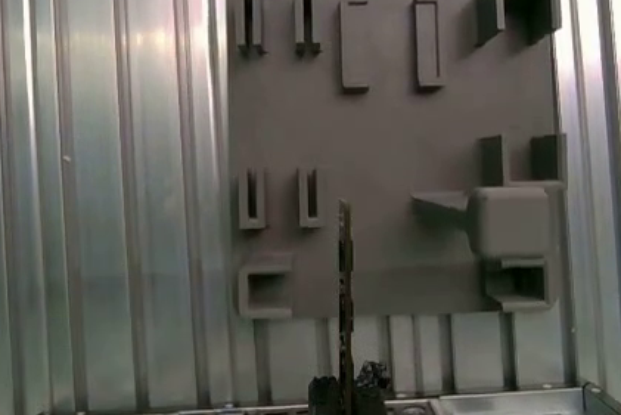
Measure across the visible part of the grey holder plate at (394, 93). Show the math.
True size ≈ 20.0 cm
Edges: (230, 149), (563, 140)
Size in pixels = √((563 - 230)² + (149 - 140)²) = 333 px
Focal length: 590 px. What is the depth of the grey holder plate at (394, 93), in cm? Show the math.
Depth = focal length × true size / size in pixels = 590 × 20.0 / 333 = 35.4 cm
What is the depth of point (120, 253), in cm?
37.6
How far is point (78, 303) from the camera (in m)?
0.375
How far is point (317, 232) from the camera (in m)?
0.371
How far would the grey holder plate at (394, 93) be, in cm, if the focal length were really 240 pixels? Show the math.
Depth = focal length × true size / size in pixels = 240 × 20.0 / 333 = 14.4 cm
